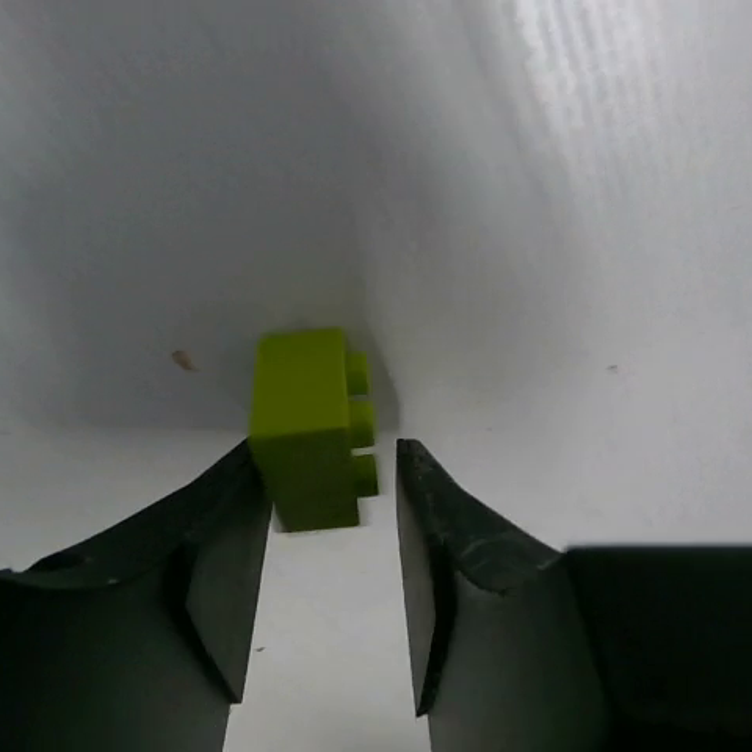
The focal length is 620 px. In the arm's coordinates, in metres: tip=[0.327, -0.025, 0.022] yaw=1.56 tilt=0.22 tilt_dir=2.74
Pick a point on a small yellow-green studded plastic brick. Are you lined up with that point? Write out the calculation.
Small yellow-green studded plastic brick: at (312, 414)
Where the gripper would land: (332, 451)
Gap right in the image: about -0.003 m
Gap up in the image: about 0.026 m
Image right, in the arm's axes = (cos(yaw), sin(yaw)) = (cos(1.56), sin(1.56)) = (0.011, 1.000)
Image up, in the arm's axes = (-sin(yaw), cos(yaw)) = (-1.000, 0.011)
Move = gap right * image right + gap up * image up = -0.003 * (0.011, 1.000) + 0.026 * (-1.000, 0.011) = (-0.026, -0.003) m
Target = tip + move = (0.327, -0.025) + (-0.026, -0.003) = (0.301, -0.028) m
Distance to move = sqrt((-0.026)^2 + (-0.003)^2) = 0.026 m
Lined up (within 0.02 m)? 0.026 >= 0.02, so no
